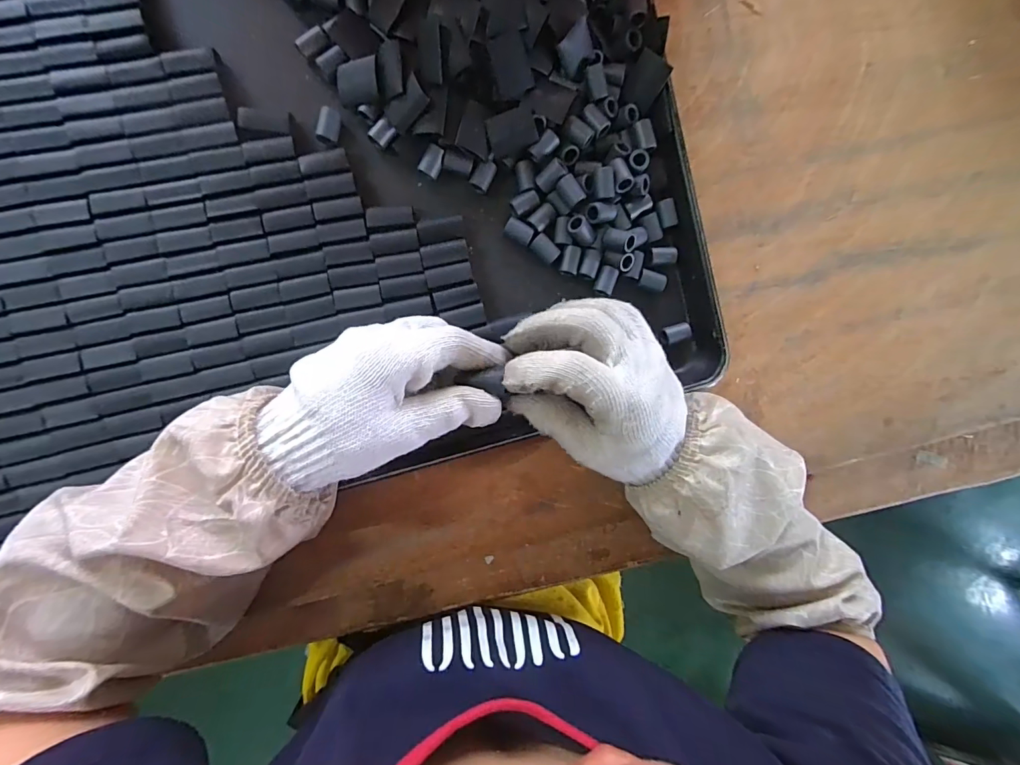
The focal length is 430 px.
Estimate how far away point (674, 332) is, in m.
0.325
